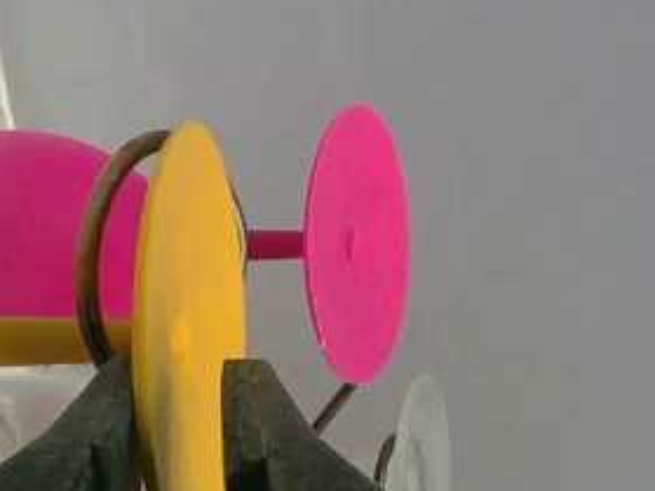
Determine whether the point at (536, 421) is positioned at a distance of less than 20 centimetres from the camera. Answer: No.
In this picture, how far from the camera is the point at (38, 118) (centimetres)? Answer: 62.6 centimetres.
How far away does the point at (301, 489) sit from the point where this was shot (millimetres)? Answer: 90 millimetres.
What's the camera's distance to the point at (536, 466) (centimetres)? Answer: 60.5 centimetres.
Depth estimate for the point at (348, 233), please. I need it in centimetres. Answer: 25.6 centimetres.
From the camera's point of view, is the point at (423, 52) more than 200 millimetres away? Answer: Yes.
